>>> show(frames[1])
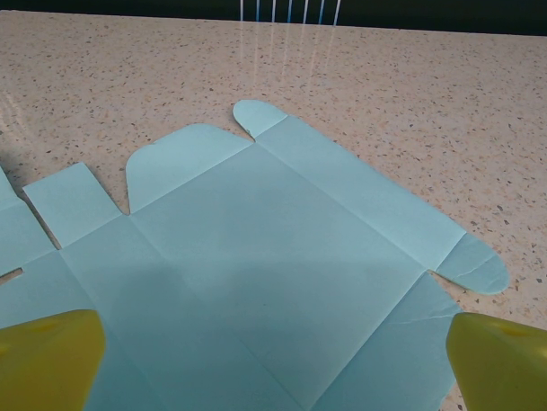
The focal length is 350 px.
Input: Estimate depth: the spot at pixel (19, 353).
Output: Roughly 2.6 in
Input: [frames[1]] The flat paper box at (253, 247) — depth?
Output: Roughly 7.7 in
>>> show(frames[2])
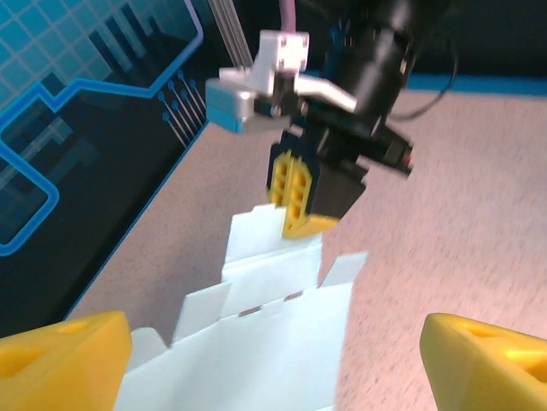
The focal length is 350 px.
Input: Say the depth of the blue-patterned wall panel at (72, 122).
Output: Roughly 22.8 in
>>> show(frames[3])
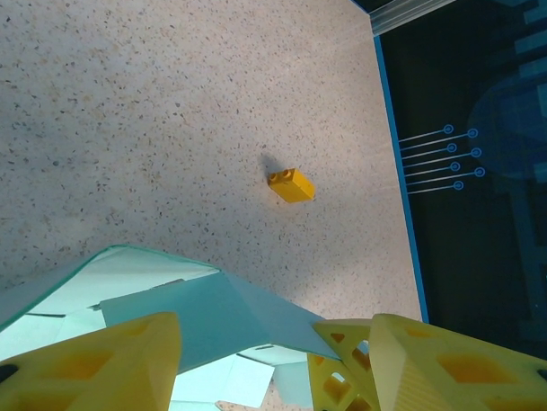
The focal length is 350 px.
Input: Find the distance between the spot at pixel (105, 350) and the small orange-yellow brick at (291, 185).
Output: Roughly 11.5 in
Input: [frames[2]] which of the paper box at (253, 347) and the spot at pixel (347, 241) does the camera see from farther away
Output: The spot at pixel (347, 241)
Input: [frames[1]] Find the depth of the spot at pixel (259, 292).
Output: Roughly 7.1 in
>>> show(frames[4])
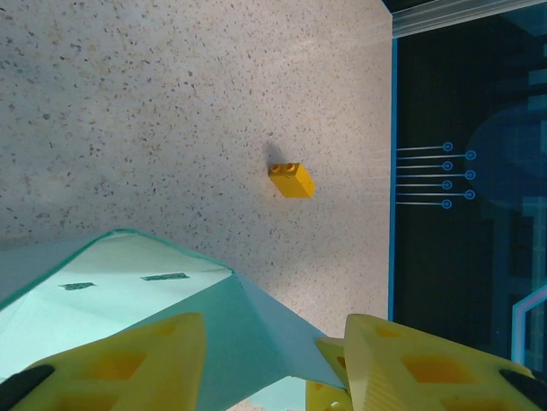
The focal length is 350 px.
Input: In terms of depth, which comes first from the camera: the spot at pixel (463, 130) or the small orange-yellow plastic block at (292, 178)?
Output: The small orange-yellow plastic block at (292, 178)
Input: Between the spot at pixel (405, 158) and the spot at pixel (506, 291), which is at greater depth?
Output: The spot at pixel (405, 158)
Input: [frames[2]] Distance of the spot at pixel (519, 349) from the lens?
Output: Roughly 2.7 in
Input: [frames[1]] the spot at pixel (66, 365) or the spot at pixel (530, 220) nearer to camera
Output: The spot at pixel (66, 365)
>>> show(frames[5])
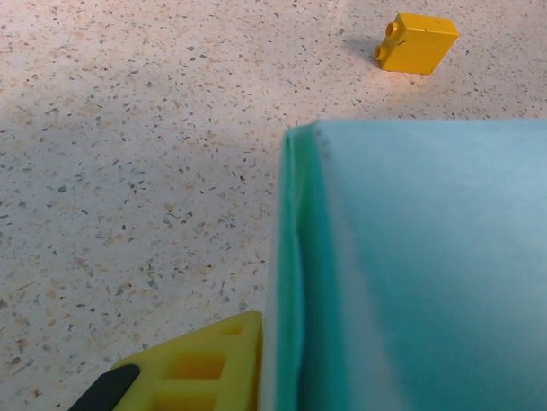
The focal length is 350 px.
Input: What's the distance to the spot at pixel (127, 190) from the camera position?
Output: Roughly 6.0 in
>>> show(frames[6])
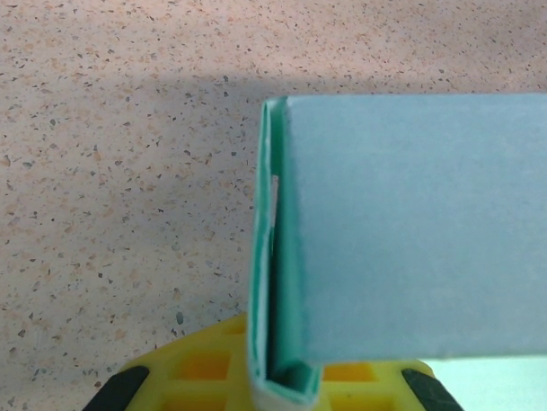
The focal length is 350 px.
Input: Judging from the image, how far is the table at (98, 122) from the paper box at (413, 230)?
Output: Roughly 7.3 in
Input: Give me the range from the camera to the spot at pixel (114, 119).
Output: Roughly 7.4 in
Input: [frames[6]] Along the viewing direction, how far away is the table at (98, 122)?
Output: Roughly 7.3 in
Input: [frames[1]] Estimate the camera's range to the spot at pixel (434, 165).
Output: Roughly 9.9 in
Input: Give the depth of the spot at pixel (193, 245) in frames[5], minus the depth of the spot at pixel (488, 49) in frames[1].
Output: -9.3 in
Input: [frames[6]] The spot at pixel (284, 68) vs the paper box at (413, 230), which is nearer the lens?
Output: The paper box at (413, 230)
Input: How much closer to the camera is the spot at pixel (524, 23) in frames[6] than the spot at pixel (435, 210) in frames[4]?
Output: 14.4 in
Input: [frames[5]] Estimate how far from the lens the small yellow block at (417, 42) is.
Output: Roughly 8.5 in
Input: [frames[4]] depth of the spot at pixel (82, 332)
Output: Roughly 7.3 in
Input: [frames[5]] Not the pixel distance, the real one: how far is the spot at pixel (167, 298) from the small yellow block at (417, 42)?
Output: Roughly 8.1 in
